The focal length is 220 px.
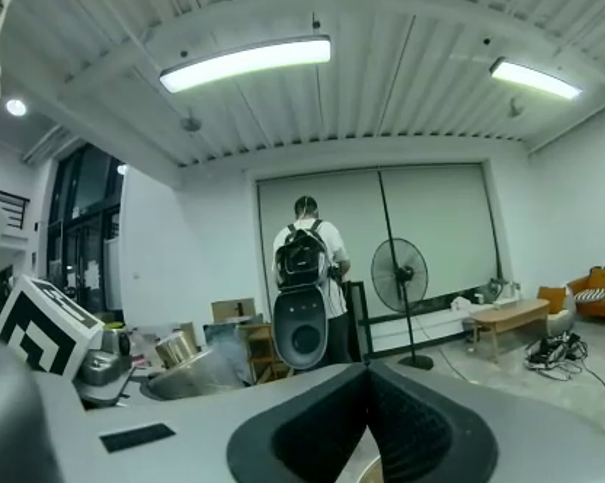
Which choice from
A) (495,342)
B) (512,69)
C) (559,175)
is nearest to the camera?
(512,69)

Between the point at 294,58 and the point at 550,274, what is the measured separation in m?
4.007

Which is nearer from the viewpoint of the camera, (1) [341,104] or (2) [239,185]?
(1) [341,104]

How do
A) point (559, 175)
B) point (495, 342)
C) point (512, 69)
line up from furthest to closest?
1. point (559, 175)
2. point (495, 342)
3. point (512, 69)

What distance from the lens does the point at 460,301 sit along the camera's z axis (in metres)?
2.251

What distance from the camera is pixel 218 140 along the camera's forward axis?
2509 mm

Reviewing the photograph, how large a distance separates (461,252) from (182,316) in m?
3.852

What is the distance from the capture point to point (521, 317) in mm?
1300

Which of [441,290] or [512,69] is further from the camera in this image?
[441,290]

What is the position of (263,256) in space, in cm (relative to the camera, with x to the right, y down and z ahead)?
(-49.4, 19.1, 285.7)

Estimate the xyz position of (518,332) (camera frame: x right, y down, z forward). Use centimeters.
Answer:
(249.7, 111.0, 164.0)

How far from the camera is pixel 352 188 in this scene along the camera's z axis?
9.107 feet

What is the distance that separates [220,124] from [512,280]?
4.082 metres

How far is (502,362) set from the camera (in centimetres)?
126.1

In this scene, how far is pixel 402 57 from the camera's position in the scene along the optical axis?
1.370 meters

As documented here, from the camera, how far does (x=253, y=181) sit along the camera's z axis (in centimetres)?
290.8

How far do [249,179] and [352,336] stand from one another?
7.342ft

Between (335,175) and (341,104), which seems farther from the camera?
(335,175)

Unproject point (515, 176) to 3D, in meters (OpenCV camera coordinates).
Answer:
(3.037, -1.040, 2.161)

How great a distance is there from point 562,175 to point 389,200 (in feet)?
8.639

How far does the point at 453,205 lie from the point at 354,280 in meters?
1.743

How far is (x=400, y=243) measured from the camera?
197.2 centimetres

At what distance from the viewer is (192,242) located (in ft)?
9.473
